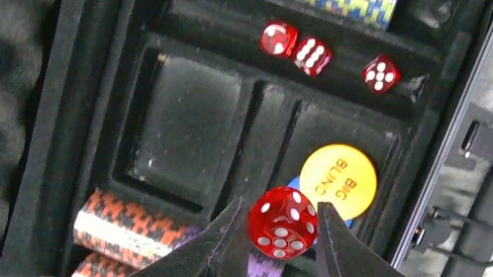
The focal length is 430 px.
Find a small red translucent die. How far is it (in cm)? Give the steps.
Location: (380, 73)
Edges: (370, 62), (391, 87)
Span in pixels = √((391 − 370)² + (87 − 62)²) = 33 px
Physical span ≈ 1.9 cm
Depth = focal length × physical span / span in pixels = 430 × 1.9 / 33 = 24.8 cm
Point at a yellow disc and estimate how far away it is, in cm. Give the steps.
Location: (337, 172)
Edges: (307, 161), (373, 196)
Span in pixels = √((373 − 307)² + (196 − 161)²) = 75 px
Physical span ≈ 4.8 cm
Depth = focal length × physical span / span in pixels = 430 × 4.8 / 75 = 27.5 cm
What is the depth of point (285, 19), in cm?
26.3
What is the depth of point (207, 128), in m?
0.291
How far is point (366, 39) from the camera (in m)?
0.251
